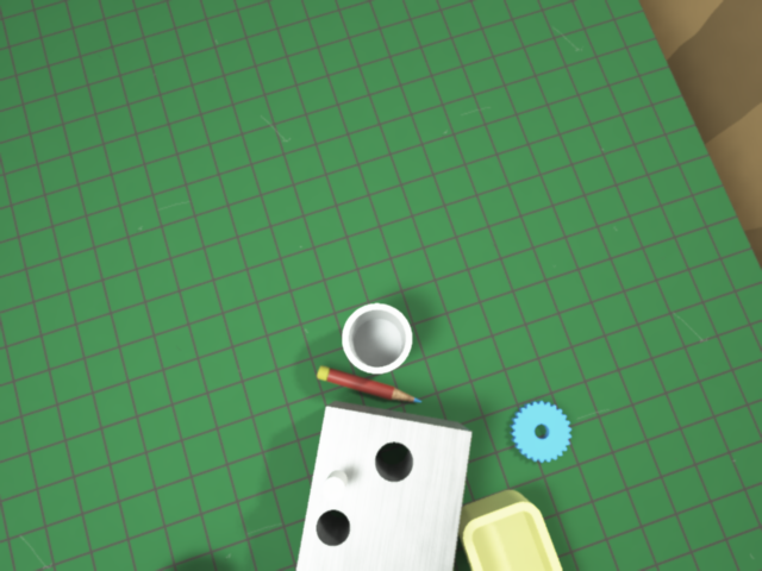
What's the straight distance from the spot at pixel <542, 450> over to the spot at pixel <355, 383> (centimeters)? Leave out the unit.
16

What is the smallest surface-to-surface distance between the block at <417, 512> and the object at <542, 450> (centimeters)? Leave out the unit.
4

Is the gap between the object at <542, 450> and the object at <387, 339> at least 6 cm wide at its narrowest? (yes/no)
yes

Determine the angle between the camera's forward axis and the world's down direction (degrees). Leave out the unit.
9

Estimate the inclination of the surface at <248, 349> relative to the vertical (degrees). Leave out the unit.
90

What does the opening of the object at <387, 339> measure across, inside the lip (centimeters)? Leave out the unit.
4

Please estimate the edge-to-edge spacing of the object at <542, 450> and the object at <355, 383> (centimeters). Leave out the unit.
8

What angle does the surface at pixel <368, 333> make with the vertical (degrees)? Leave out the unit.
90

